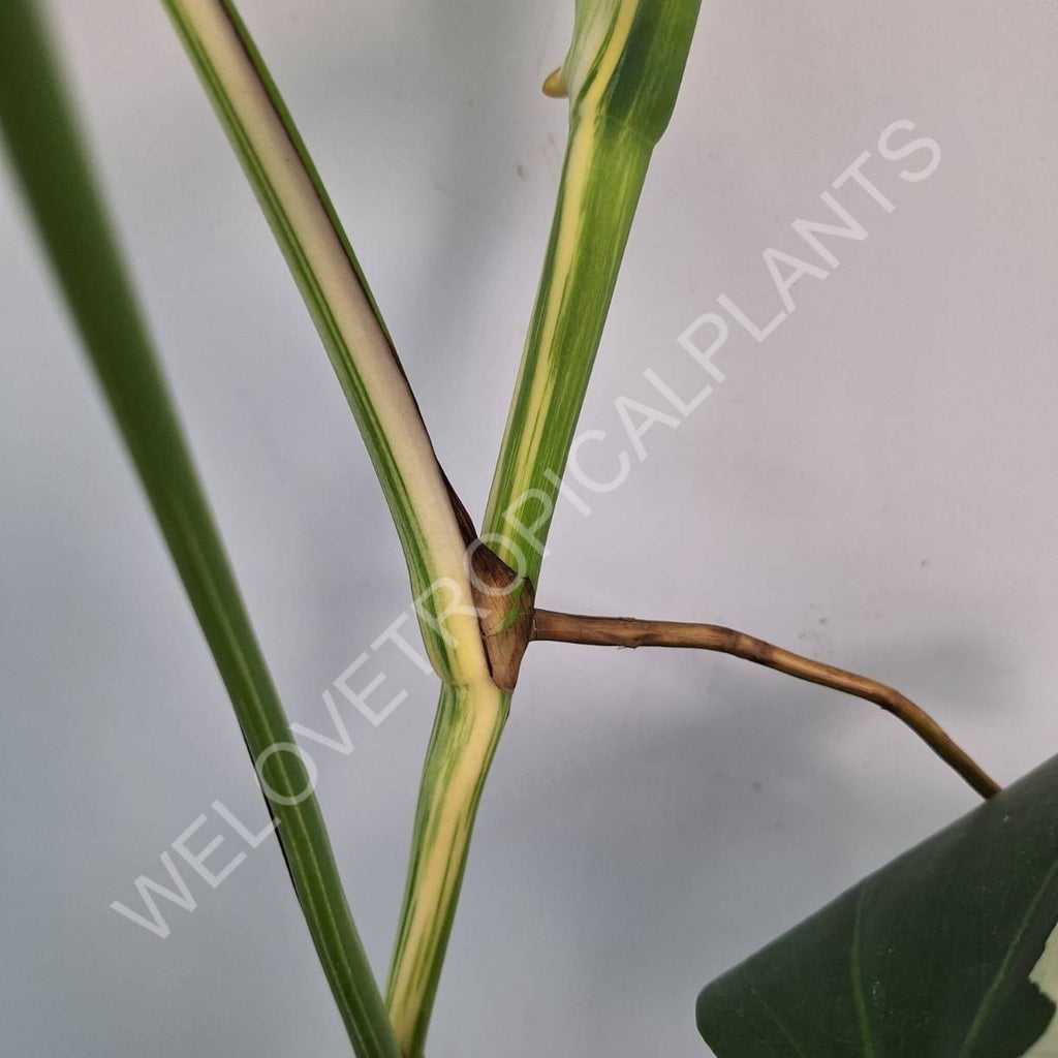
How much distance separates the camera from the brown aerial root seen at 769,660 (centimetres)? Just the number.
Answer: 18.8
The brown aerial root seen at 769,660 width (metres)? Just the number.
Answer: 0.003
